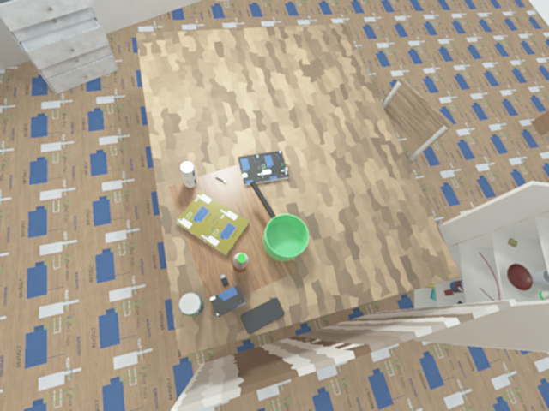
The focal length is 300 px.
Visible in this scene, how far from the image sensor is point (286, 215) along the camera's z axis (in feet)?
3.866

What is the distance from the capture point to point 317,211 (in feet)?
4.281

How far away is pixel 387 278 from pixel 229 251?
0.661 meters

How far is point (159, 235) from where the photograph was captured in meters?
2.061

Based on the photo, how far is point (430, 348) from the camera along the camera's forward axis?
2048 millimetres

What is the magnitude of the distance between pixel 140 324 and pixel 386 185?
1.653 metres

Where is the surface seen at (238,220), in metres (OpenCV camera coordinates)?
(-0.145, 0.061, 1.210)

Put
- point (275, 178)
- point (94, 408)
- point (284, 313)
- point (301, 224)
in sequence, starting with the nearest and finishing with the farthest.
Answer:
1. point (284, 313)
2. point (301, 224)
3. point (275, 178)
4. point (94, 408)

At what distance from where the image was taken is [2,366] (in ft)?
5.464

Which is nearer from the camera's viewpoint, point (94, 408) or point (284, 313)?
point (284, 313)

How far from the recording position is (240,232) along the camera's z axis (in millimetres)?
1192

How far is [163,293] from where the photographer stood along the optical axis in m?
1.929

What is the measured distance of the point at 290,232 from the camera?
124.6 centimetres

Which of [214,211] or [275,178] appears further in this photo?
[275,178]

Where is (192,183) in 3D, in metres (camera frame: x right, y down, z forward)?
(-0.338, -0.090, 1.228)

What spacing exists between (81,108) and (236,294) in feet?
7.288

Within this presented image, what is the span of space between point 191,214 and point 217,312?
1.378 feet
